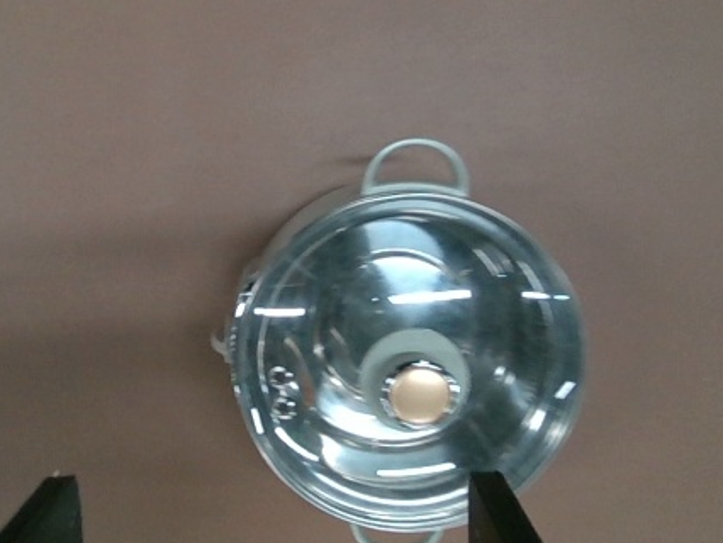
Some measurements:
1. Is 70 centimetres more than the distance from the fingertips to the pot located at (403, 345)?
yep
